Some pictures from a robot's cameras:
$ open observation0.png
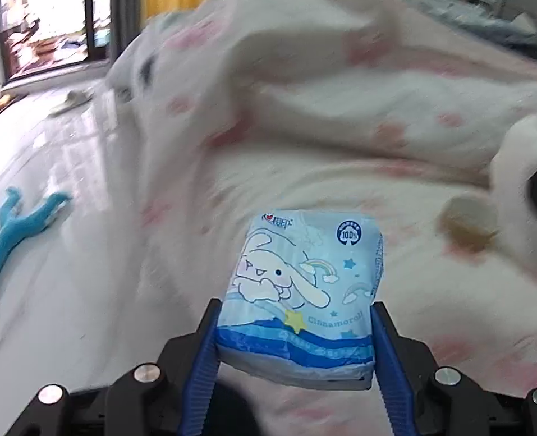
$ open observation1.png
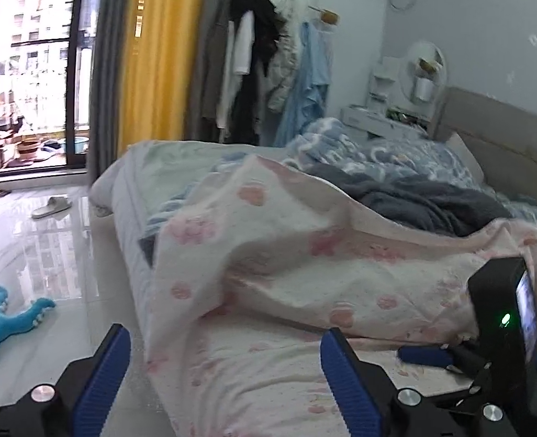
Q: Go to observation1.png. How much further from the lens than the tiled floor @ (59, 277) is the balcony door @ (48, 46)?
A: ~1.063 meters
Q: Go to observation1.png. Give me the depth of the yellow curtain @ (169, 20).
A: ~1.576 meters
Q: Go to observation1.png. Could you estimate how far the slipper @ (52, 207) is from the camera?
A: ~1.429 meters
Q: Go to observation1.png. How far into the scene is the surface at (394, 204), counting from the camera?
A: ~0.500 meters
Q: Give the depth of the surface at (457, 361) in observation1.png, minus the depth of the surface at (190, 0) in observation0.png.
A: -1.367 meters
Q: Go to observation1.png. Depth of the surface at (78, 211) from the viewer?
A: ~1.486 meters
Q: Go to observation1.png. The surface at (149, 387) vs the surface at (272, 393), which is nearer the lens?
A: the surface at (272, 393)
